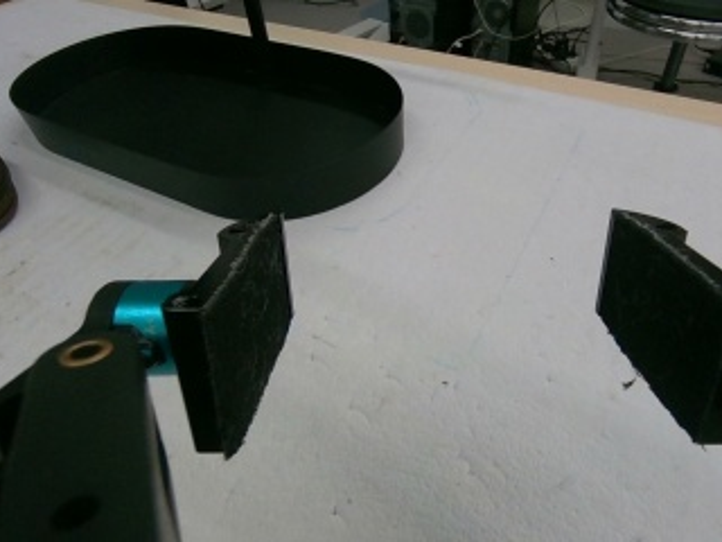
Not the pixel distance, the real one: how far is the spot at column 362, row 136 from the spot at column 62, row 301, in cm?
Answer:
About 19.6 centimeters
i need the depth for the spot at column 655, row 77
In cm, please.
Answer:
About 166.8 centimeters
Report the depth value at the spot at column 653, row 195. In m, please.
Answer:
About 0.262 meters
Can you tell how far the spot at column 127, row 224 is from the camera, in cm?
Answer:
About 28.9 centimeters
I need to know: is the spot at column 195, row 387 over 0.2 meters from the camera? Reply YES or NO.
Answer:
NO
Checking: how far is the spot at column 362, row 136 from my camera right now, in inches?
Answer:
About 13.0 inches
